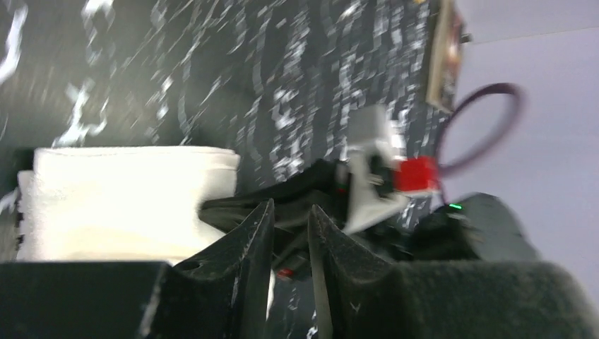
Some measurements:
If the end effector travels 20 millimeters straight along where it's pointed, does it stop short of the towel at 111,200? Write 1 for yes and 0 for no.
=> 1
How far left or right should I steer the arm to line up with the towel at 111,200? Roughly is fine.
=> 13 centimeters left
